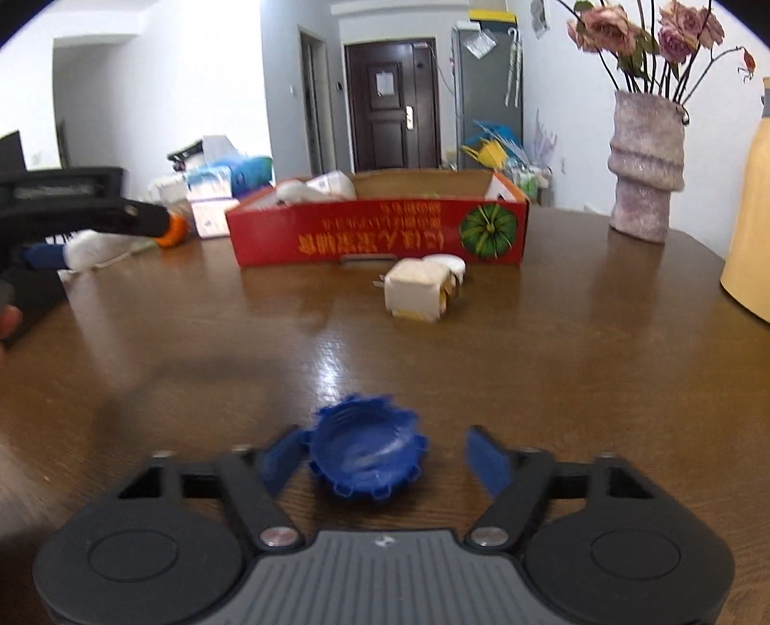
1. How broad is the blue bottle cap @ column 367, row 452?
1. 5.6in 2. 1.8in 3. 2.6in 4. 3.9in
2
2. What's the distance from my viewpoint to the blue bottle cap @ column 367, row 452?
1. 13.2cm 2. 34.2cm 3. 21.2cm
1
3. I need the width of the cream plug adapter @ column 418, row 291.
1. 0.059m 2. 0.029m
1
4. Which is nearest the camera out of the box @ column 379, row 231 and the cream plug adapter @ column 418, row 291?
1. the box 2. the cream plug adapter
2
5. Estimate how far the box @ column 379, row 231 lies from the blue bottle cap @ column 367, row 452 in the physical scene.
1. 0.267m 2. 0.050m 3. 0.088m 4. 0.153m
1
